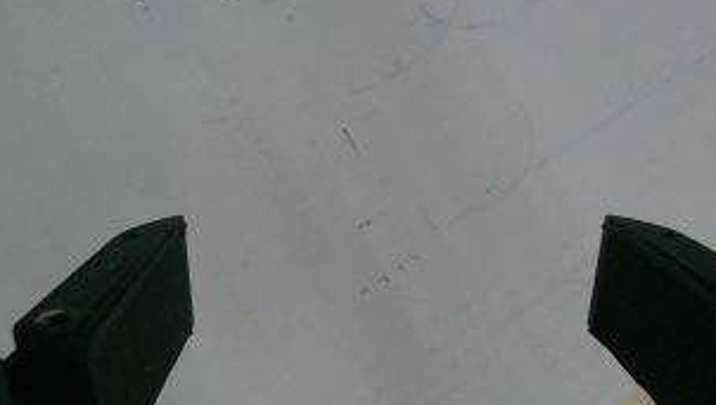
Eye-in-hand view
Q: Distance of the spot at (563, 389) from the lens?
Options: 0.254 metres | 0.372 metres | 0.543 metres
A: 0.254 metres
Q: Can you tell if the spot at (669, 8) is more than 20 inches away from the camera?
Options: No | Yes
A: No
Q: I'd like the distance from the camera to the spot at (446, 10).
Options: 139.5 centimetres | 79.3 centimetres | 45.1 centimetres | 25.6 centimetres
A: 25.6 centimetres
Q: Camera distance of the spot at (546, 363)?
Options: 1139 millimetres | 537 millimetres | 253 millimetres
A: 253 millimetres
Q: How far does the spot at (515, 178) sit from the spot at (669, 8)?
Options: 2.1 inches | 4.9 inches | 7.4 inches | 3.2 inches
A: 4.9 inches
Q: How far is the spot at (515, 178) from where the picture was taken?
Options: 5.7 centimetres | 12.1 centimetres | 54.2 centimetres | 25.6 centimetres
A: 25.6 centimetres
